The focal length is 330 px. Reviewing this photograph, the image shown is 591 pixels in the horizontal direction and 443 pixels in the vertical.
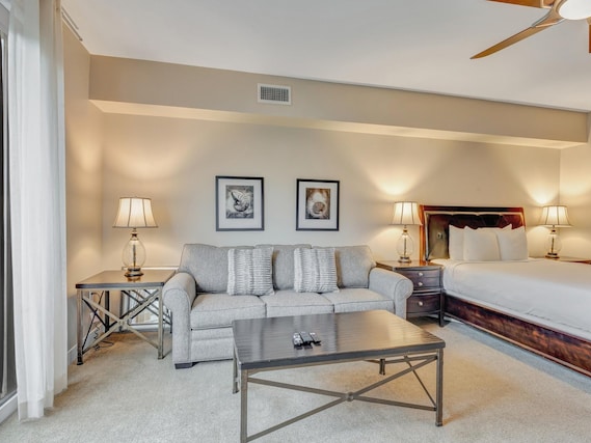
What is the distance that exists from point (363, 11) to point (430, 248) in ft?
9.43

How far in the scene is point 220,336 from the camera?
107 inches

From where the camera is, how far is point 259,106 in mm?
3437

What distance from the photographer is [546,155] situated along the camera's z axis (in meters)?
4.78

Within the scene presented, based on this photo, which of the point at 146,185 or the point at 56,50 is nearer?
the point at 56,50

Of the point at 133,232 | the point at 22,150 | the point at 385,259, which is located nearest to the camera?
the point at 22,150

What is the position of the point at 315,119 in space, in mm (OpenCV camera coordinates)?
(216, -1107, 3583)

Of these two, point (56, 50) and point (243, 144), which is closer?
point (56, 50)

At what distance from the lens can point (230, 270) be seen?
3192mm

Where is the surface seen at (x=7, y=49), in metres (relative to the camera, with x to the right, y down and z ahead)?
(-1.68, -1.01, 1.97)

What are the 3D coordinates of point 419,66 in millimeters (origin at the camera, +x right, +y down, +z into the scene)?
(1207, -1511, 3194)

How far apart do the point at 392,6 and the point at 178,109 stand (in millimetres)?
2165

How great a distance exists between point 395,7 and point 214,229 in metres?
2.67

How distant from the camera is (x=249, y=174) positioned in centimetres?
379

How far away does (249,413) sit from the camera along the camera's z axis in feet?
6.70

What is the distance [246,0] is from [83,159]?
197 cm

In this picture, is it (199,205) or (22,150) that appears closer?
(22,150)

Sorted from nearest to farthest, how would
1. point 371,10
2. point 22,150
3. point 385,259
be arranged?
point 22,150 → point 371,10 → point 385,259

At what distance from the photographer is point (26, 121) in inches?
75.8

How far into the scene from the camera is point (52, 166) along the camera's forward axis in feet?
6.89

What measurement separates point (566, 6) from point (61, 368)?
3732 millimetres

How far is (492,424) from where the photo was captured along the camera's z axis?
6.32ft

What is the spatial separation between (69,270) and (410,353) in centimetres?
266
